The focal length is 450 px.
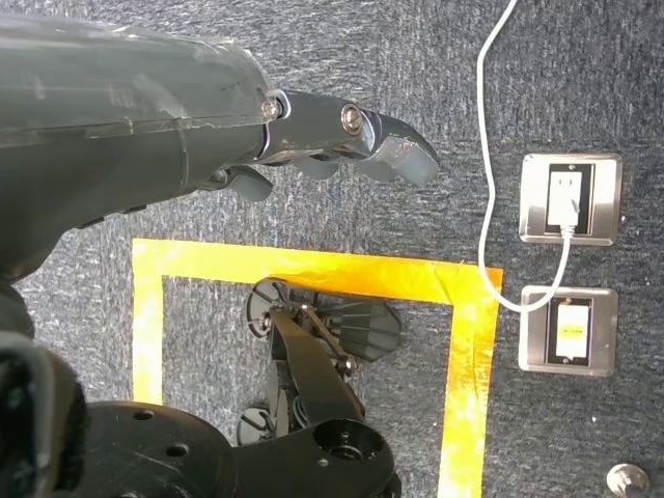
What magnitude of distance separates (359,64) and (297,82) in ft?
0.332

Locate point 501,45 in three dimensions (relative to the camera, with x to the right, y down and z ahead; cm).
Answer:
(25.6, -30.7, 66.9)

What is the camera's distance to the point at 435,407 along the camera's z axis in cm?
72.8

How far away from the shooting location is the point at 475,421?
2.369 feet

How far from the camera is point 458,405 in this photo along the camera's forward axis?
0.723m

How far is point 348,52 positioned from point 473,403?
590mm

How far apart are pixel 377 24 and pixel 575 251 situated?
1.514ft

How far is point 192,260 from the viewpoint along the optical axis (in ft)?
2.507

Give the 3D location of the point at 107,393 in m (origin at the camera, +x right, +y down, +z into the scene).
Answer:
(-0.420, 0.271, 0.833)

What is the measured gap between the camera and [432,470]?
2.427 feet

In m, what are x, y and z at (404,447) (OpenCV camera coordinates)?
(0.119, 0.328, 0.740)

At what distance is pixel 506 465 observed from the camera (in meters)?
0.723

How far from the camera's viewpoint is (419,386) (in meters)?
0.728

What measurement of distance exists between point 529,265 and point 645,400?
27.2 cm

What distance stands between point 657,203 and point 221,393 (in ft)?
2.486

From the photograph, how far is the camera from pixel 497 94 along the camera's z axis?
2.215ft

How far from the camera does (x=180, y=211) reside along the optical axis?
29.82 inches

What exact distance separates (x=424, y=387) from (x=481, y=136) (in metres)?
0.406
